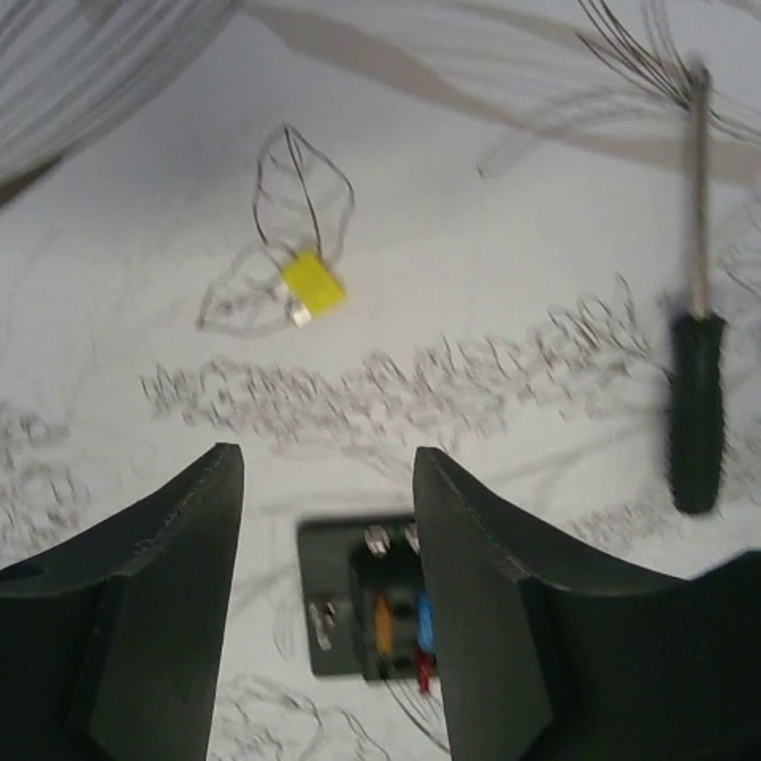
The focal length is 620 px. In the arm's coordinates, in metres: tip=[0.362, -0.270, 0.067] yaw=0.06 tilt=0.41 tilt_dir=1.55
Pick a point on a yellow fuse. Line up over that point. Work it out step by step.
Yellow fuse: pixel (309, 281)
Where the gripper would land: (307, 355)
Gap right in the picture ≈ 0.002 m
Gap up in the picture ≈ 0.026 m
Picture right, in the arm's axes = (cos(yaw), sin(yaw)) = (cos(0.06), sin(0.06)) = (0.998, 0.060)
Picture up, in the arm's axes = (-sin(yaw), cos(yaw)) = (-0.060, 0.998)
Move = gap right × picture right + gap up × picture up = 0.002 × (0.998, 0.060) + 0.026 × (-0.060, 0.998) = (0.000, 0.026) m
New position = tip + move = (0.362, -0.270) + (0.000, 0.026) = (0.362, -0.244) m
Length of the move = √(0.000² + 0.026²) = 0.026 m
Lined up already (within 0.02 m)? 0.026 ≥ 0.02, so no
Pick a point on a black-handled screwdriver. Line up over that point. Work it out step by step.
Black-handled screwdriver: pixel (698, 332)
Where the gripper would land: (307, 355)
Gap right in the picture ≈ 0.120 m
Gap up in the picture ≈ 0.012 m
Picture right, in the arm's axes = (cos(yaw), sin(yaw)) = (cos(0.06), sin(0.06)) = (0.998, 0.060)
Picture up, in the arm's axes = (-sin(yaw), cos(yaw)) = (-0.060, 0.998)
Move = gap right × picture right + gap up × picture up = 0.120 × (0.998, 0.060) + 0.012 × (-0.060, 0.998) = (0.119, 0.019) m
New position = tip + move = (0.362, -0.270) + (0.119, 0.019) = (0.481, -0.251) m
Length of the move = √(0.119² + 0.019²) = 0.121 m
Lined up already (within 0.02 m)? 0.121 ≥ 0.02, so no
